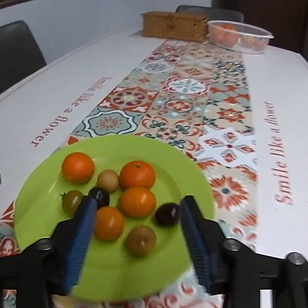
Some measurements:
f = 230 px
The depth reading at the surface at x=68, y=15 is 123.0 centimeters.
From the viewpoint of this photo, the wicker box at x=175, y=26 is 78.3 centimeters away.
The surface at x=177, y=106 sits 42.3 centimeters from the camera.
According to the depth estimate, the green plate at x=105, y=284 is 17.2 centimeters from the camera.
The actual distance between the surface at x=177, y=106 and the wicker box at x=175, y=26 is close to 54.1 centimeters.
